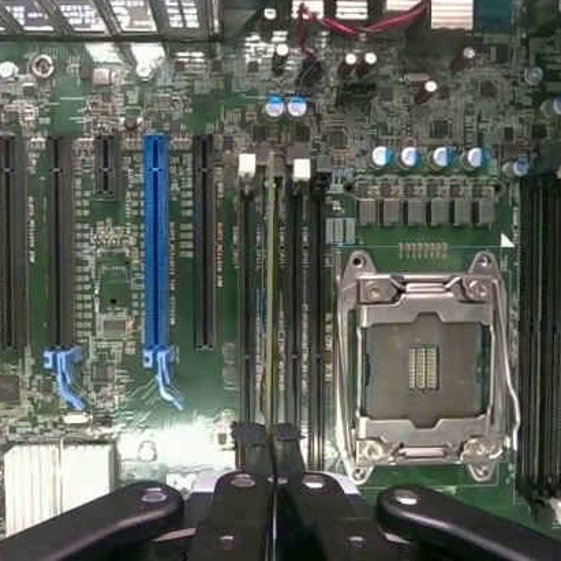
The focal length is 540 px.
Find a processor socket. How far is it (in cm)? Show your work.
Position in the image: (423, 363)
Opposite edges: (426, 275), (426, 463)
Span in the image = 463 − 275 = 188 px
Actual span ≈ 8.3 cm
Depth = focal length × actual span ÷ span in the image = 540 × 8.3 ÷ 188 = 23.8 cm
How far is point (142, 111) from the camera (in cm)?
23.3
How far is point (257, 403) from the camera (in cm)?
23.7
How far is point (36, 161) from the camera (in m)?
0.232
